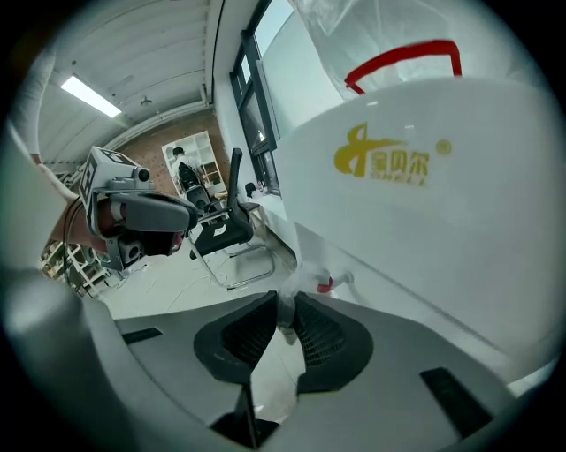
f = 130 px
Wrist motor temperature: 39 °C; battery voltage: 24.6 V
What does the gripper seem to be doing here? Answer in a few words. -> Gripping something clear and thin
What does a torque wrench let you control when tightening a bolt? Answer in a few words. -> How much turning force is applied
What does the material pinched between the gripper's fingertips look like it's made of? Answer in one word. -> Plastic
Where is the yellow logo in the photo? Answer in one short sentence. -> The yellow logo is on the large white object on the right.
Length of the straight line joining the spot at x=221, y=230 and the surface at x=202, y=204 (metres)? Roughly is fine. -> Around 1.4m
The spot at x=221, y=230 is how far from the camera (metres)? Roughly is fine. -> Around 1.0m
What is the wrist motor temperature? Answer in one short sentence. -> The wrist motor temperature is 39 °C.
